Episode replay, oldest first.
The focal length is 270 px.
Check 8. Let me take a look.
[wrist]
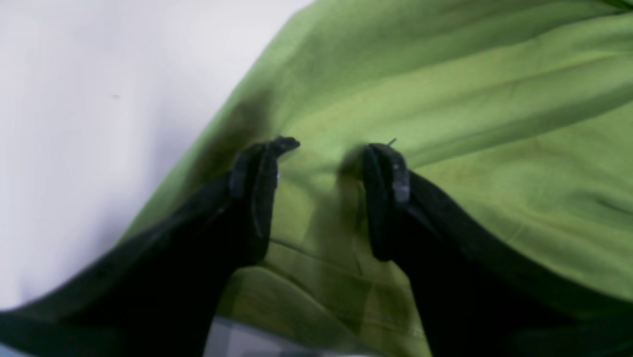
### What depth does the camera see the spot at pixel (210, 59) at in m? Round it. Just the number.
0.13

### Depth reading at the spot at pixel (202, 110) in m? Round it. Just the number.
0.13

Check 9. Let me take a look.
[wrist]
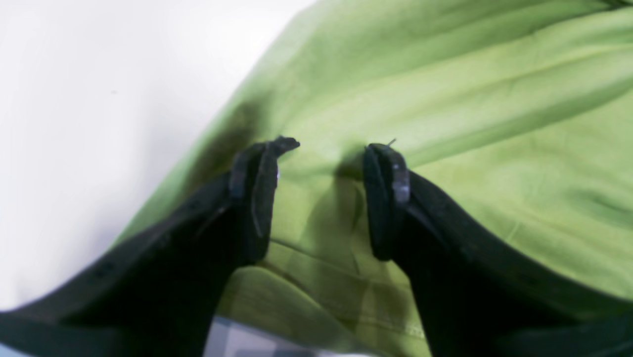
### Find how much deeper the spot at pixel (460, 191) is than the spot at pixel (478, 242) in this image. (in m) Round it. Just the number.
0.06

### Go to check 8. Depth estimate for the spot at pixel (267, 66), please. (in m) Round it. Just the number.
0.12

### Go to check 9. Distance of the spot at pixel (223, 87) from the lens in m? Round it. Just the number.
0.13

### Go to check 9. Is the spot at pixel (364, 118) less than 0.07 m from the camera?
No.

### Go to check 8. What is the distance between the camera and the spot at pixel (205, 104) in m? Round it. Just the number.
0.13

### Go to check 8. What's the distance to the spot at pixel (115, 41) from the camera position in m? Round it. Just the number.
0.12

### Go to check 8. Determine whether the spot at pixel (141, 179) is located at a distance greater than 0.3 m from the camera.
No.

